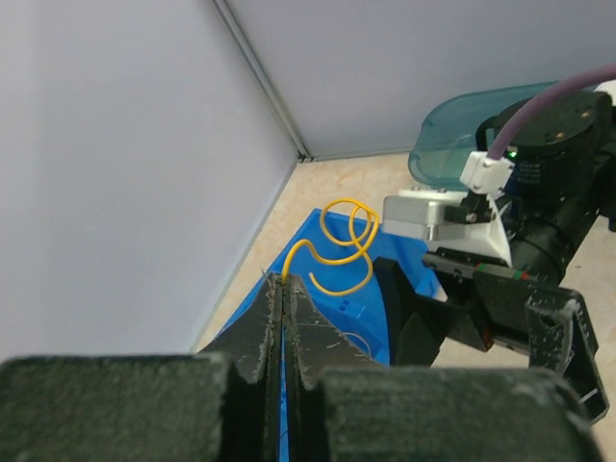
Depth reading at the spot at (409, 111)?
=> From where the picture was taken, the spot at (409, 111) is about 93.1cm away.
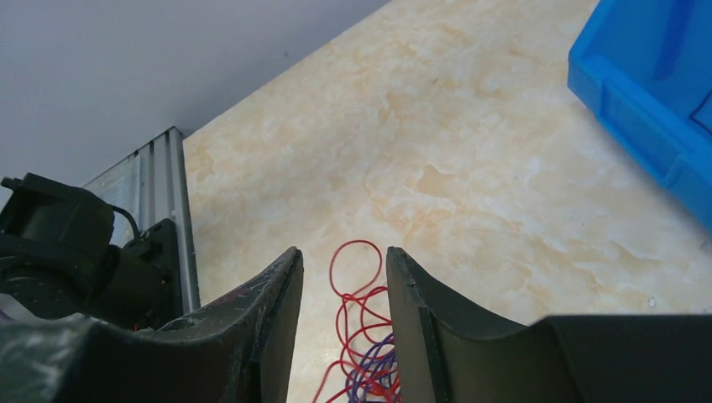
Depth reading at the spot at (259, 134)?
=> From where the picture was taken, the spot at (259, 134) is about 46.4cm away.
